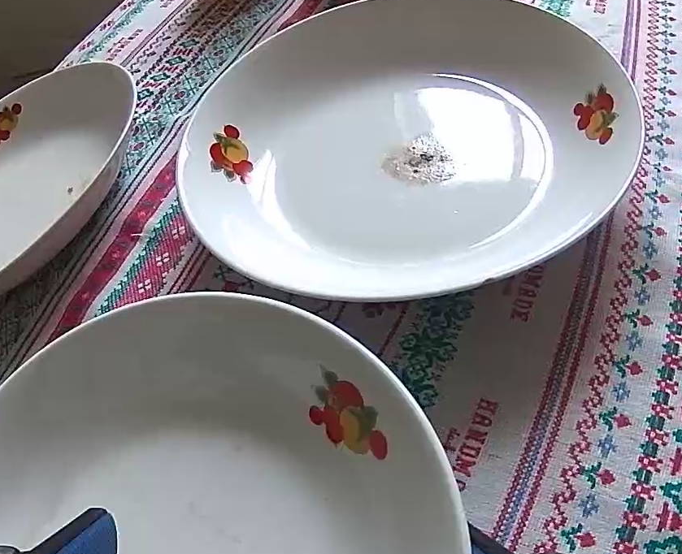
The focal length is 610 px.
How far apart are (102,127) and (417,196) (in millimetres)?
194

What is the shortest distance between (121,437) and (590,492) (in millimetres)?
143

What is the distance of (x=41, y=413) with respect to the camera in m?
0.17

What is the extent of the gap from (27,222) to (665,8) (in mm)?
384

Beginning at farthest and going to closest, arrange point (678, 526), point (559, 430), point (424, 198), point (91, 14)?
point (91, 14), point (424, 198), point (559, 430), point (678, 526)

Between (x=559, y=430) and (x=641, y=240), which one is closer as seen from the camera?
(x=559, y=430)

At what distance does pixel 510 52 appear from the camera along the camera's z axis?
0.854ft

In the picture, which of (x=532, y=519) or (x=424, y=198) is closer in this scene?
(x=532, y=519)

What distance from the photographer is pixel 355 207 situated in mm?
243

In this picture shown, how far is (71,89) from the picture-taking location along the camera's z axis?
1.107ft

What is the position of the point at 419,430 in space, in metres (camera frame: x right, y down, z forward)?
(0.018, 0.034, 0.133)

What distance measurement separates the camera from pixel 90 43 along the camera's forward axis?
1.418ft

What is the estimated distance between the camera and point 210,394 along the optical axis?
0.17 m

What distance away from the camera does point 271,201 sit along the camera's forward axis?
0.25 meters

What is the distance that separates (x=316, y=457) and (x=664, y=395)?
0.11 metres

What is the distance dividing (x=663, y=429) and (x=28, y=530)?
202 millimetres

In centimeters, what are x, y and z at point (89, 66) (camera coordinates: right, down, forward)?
(-14.6, -13.3, 32.9)

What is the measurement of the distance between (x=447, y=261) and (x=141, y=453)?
0.12 m

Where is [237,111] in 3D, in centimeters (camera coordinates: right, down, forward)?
(-4.5, -7.7, 26.9)

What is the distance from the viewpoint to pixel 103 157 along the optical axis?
1.038 ft

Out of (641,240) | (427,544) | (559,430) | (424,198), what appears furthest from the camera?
(424,198)

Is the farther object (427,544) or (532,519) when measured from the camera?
(532,519)

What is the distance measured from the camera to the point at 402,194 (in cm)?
24.0
